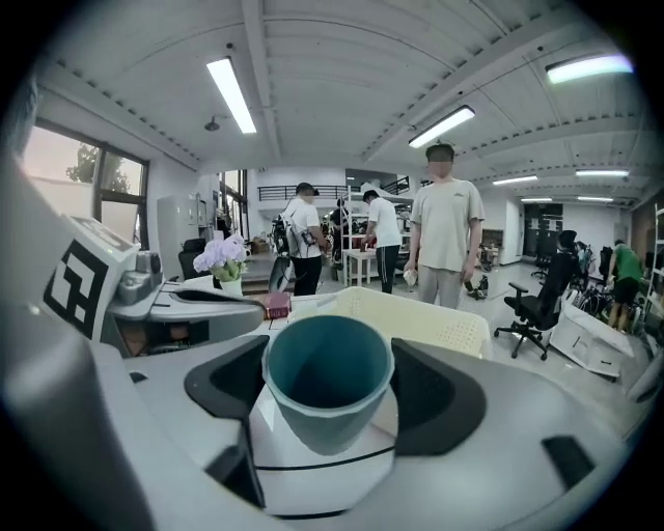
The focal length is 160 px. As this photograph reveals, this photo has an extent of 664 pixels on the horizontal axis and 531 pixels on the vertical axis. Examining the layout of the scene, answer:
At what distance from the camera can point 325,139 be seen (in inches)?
100.48

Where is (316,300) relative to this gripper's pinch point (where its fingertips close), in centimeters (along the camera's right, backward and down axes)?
(-6.4, -61.8, 12.1)

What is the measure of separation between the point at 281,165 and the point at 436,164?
3250 millimetres

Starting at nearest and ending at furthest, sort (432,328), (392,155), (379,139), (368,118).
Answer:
1. (432,328)
2. (368,118)
3. (379,139)
4. (392,155)

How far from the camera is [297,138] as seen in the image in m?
2.444

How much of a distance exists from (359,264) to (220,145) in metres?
3.379

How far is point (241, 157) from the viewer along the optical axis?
278.1 centimetres

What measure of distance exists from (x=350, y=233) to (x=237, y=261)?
272.6 cm

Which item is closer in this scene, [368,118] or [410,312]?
[410,312]

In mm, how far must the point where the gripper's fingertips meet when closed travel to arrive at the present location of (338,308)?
333

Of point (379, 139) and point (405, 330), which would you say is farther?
point (379, 139)

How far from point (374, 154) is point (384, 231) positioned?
1.988 metres

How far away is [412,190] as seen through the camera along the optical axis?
3.689m

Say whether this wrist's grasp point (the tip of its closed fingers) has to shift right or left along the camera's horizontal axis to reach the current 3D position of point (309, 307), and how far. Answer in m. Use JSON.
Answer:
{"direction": "left", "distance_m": 0.045}

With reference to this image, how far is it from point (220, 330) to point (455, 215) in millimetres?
1228

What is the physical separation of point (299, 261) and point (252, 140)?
8.546 ft

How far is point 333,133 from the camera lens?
2337 millimetres

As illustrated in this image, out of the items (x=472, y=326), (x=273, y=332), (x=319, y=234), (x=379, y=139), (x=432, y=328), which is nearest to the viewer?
(x=472, y=326)

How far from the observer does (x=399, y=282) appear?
3.072m

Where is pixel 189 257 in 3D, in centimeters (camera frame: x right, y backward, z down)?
(-190.1, -167.0, -7.5)

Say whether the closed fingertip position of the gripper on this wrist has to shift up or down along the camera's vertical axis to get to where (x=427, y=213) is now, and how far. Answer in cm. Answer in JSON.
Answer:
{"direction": "up", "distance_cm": 41.7}

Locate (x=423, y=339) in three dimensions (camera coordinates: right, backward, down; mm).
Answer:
(230, -339, 192)

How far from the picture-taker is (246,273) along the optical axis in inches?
139.51

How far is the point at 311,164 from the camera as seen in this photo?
3.217 metres

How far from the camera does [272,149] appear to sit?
274.6cm

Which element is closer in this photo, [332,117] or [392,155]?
[332,117]

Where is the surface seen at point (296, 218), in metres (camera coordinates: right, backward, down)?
(-0.354, -1.500, -0.446)
